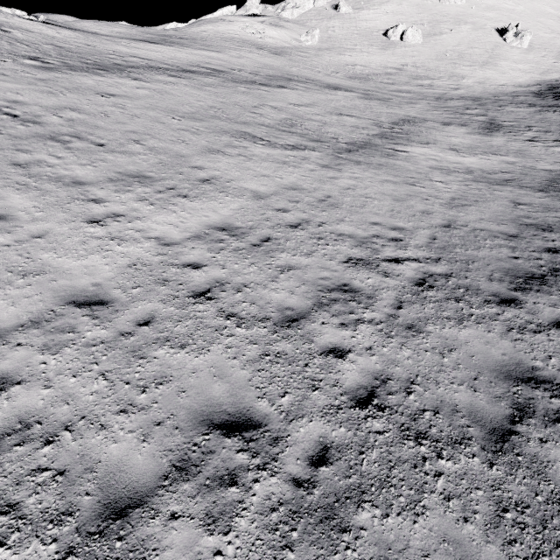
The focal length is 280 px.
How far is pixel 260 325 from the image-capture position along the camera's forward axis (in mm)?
6023

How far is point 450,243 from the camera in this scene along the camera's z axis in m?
9.43

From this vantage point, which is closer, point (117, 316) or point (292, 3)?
point (117, 316)

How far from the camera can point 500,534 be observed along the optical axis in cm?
370

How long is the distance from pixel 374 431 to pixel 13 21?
46.5m

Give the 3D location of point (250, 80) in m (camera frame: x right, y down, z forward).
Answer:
(-2.65, -18.03, 25.36)

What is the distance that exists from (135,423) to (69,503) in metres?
1.09

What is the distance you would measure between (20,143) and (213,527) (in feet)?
44.1

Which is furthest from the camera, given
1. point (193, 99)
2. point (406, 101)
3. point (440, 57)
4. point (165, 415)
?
point (440, 57)

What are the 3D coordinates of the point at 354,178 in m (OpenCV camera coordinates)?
(3.44, -4.69, 12.88)

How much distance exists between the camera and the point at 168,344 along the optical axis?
5438 millimetres

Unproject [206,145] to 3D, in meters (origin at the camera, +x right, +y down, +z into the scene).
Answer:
(-3.41, -6.20, 12.93)

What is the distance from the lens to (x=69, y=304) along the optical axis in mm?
5887

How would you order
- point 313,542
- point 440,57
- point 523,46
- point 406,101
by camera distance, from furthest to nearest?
point 523,46, point 440,57, point 406,101, point 313,542

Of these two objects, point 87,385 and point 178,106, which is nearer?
point 87,385

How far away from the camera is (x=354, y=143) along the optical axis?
1675cm

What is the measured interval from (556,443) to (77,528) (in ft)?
23.5

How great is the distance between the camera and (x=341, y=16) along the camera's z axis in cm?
6762

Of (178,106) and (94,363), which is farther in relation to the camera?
(178,106)

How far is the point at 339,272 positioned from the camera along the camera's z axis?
769 centimetres

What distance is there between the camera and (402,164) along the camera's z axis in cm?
1504

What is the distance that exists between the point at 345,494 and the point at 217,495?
1.77 metres

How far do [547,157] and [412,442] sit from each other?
23.1 m
